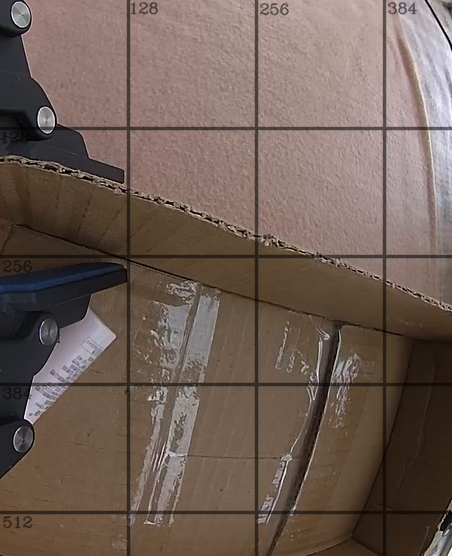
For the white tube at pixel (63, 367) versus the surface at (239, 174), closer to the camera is the white tube at pixel (63, 367).
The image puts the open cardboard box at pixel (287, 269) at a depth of 11.3 centimetres.
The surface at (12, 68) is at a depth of 6.1 centimetres.
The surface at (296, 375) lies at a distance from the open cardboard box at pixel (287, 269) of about 8.0 centimetres.
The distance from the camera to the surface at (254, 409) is 16.1 centimetres.
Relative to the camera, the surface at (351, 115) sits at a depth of 19.8 centimetres.
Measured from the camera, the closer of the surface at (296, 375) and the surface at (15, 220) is the surface at (15, 220).
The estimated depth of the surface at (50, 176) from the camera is 6.8 centimetres.
